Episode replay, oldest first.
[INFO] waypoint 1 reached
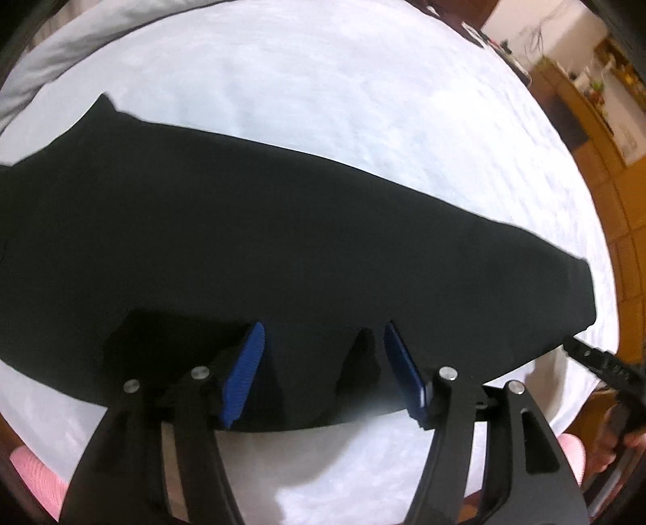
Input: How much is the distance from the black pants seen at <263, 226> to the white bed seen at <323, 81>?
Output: 21.0 cm.
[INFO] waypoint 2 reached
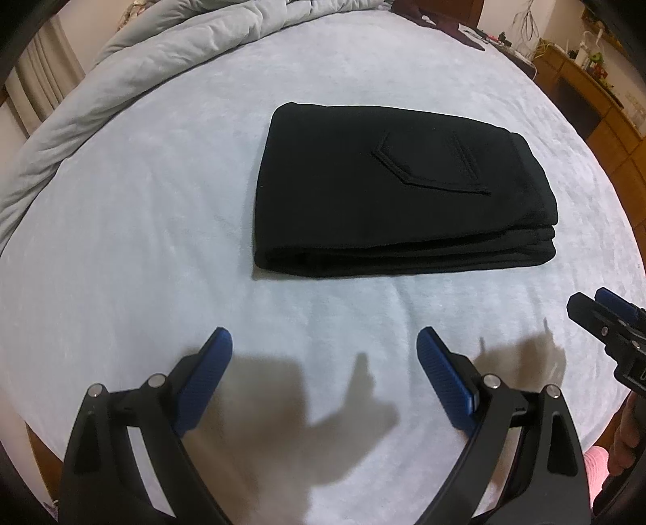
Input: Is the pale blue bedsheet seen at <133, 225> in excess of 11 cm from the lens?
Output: Yes.
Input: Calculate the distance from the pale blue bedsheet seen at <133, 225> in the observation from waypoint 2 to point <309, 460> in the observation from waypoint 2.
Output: 28.8 cm.
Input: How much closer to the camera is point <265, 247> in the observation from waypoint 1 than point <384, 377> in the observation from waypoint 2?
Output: 2.9 cm.
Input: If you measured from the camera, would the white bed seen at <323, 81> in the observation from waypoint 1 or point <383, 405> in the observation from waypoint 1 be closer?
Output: Point <383, 405> in the observation from waypoint 1.
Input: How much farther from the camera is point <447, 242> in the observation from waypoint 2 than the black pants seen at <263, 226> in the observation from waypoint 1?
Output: 3.0 cm.
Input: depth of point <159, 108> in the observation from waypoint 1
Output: 16.4 cm.
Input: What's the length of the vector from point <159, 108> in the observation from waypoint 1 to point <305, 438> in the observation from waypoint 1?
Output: 29.8 cm.
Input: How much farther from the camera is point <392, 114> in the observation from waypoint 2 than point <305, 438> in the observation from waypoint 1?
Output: 11.8 cm.
